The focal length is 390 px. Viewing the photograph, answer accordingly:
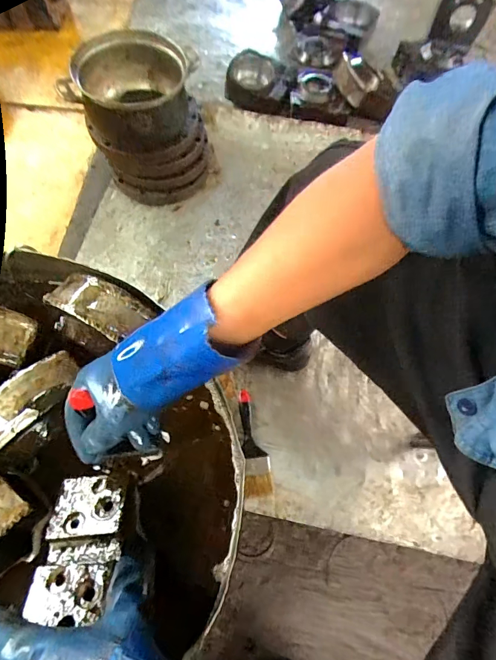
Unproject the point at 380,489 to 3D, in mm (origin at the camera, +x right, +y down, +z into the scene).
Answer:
(261, 314, 760)

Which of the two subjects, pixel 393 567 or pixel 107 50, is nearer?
pixel 393 567

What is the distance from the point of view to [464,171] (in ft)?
0.763

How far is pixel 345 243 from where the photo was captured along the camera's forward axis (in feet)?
0.963

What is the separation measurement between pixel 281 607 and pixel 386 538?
8.98 inches

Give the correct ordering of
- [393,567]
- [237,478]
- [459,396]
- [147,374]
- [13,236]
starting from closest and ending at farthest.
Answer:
1. [147,374]
2. [459,396]
3. [237,478]
4. [393,567]
5. [13,236]

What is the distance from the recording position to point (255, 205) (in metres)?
1.095

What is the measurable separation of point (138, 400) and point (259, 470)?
1.586 ft

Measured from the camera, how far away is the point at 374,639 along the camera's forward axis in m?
0.671

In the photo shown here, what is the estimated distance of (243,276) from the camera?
0.313 metres

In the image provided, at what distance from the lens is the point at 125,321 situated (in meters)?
0.450

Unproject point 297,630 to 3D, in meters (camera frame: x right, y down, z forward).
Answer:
(0.087, 0.526, 0.671)

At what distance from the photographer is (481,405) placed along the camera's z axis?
372 millimetres

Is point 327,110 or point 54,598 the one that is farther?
point 327,110

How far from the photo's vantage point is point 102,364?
1.147 feet

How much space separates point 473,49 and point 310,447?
1591mm

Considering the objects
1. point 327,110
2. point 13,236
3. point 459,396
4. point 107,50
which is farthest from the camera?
point 327,110

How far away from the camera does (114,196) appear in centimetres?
106.6

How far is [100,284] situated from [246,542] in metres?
0.539

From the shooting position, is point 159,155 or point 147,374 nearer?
point 147,374

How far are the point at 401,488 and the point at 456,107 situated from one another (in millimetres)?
717

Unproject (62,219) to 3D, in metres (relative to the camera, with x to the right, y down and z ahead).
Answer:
(-0.527, -0.315, 1.103)

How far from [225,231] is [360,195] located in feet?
2.644
